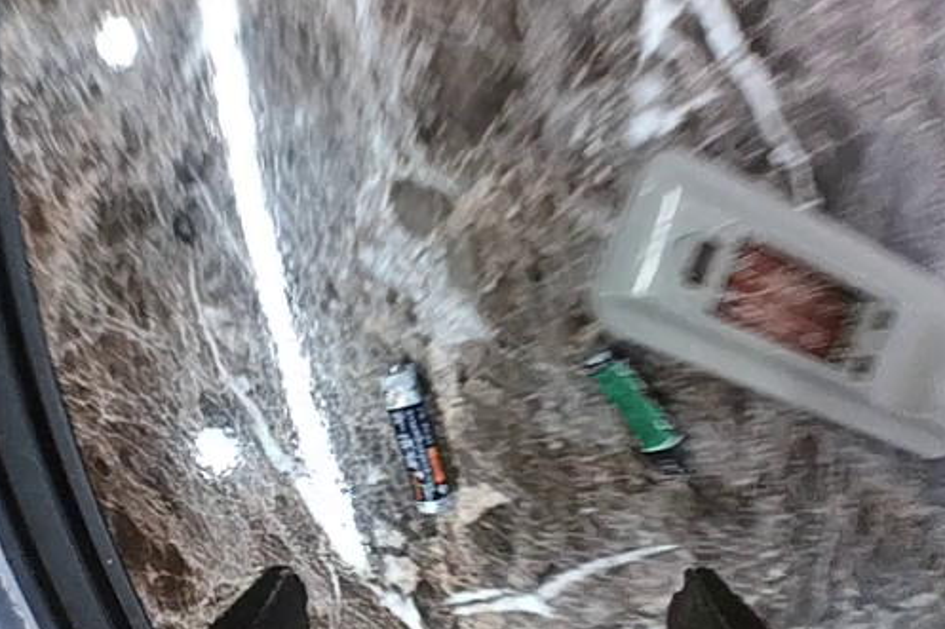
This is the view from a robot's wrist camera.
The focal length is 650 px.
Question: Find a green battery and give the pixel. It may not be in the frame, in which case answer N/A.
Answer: [636, 407]

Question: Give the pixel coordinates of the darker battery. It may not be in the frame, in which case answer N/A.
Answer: [417, 438]

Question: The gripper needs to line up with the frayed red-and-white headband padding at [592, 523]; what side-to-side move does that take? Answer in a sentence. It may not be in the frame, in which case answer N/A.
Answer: N/A

